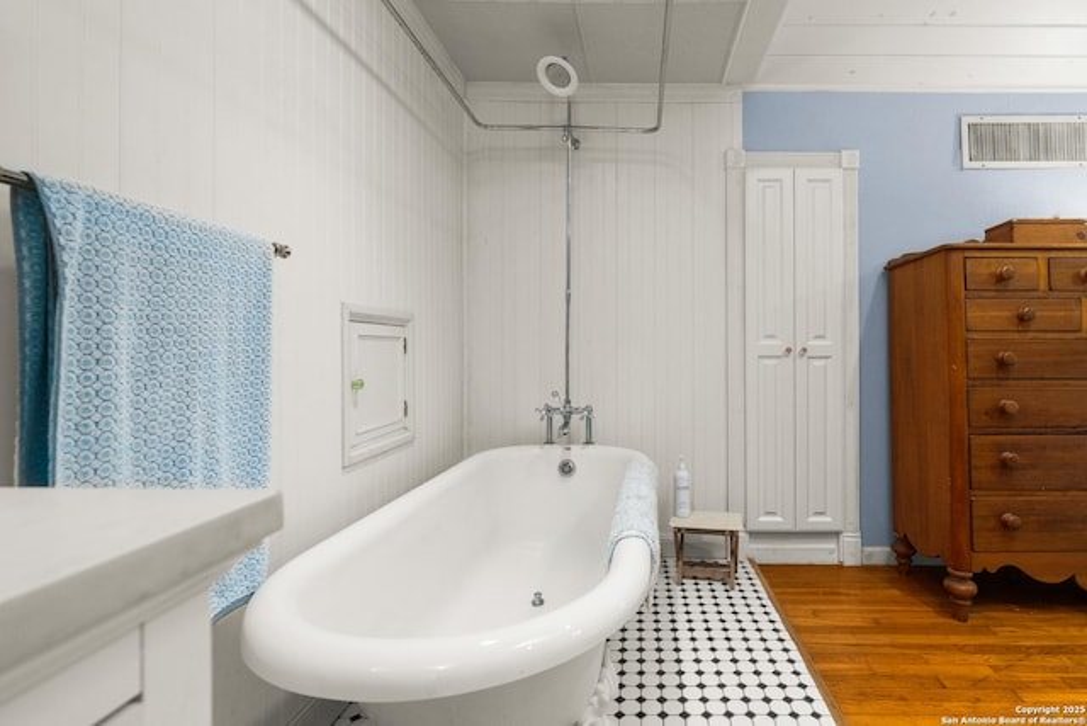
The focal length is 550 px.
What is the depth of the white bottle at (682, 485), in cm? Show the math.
Endpoints: (682, 459), (683, 518)
Actual size ≈ 25.2 cm
Size in the image = √((683 - 682)² + (518 - 459)²) = 59 px
Depth = focal length · actual size / size in the image = 550 · 25.2 / 59 = 234.9 cm
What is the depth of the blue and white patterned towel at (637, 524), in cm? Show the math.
Endpoints: (647, 457), (647, 611)
Actual size ≈ 40.4 cm
Size in the image = 611 - 457 = 154 px
Depth = focal length · actual size / size in the image = 550 · 40.4 / 154 = 144.3 cm
